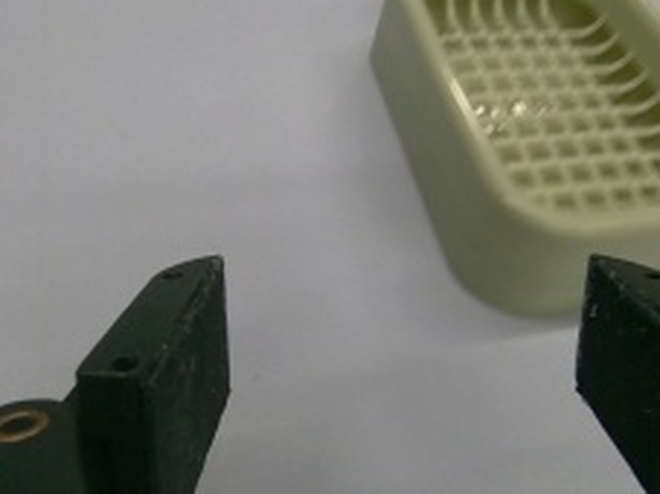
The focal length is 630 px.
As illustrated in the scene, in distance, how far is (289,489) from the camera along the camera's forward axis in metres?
0.132

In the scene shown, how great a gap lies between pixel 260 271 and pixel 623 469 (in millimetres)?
99

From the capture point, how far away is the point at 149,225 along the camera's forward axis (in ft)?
0.561

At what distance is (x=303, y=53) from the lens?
0.732 feet

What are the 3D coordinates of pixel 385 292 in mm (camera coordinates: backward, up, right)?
(-165, -12, 14)

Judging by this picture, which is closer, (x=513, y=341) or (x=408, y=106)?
(x=513, y=341)

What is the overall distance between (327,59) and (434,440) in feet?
0.455

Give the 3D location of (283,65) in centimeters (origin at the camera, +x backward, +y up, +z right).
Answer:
(-21.8, 6.2, -1.6)

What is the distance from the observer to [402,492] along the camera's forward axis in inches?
5.25

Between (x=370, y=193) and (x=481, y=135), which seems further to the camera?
(x=370, y=193)

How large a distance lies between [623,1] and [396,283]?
12.7 cm

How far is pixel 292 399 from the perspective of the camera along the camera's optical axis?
0.473 feet

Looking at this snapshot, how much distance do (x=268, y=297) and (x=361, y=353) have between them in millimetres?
28

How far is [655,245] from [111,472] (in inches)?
5.35

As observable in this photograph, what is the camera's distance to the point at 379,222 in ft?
0.588

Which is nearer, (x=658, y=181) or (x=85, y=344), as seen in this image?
(x=85, y=344)

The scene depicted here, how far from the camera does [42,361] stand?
0.472 feet

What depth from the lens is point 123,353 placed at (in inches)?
2.82

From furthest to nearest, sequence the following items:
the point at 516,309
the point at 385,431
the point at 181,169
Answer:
the point at 181,169, the point at 516,309, the point at 385,431

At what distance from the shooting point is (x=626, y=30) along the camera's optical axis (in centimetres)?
20.5

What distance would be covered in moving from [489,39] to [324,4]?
0.225 ft

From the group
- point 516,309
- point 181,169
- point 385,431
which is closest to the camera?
point 385,431

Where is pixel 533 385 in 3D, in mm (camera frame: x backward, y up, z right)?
(-152, -34, 50)
